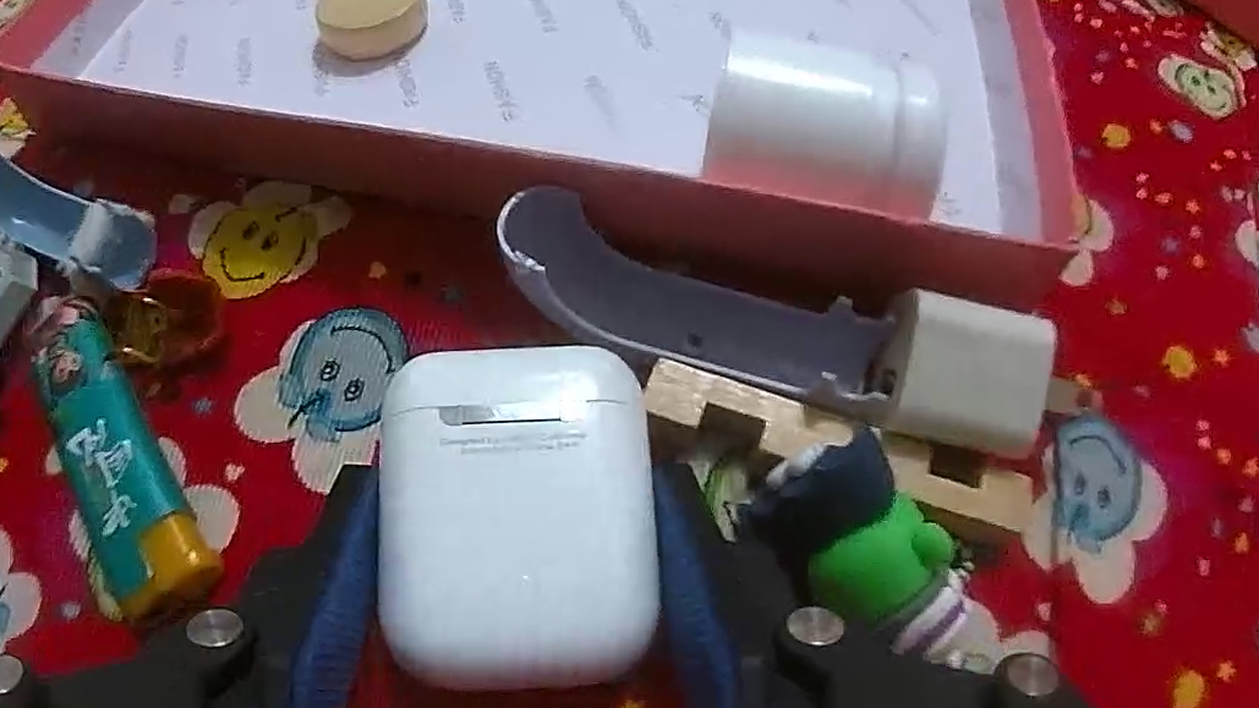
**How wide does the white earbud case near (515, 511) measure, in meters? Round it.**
0.04 m

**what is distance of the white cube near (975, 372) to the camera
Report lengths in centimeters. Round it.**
11 cm

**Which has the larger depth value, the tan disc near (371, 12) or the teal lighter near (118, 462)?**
the tan disc

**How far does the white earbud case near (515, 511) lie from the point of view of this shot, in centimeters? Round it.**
11 cm

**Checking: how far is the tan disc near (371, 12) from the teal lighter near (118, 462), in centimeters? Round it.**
13 cm

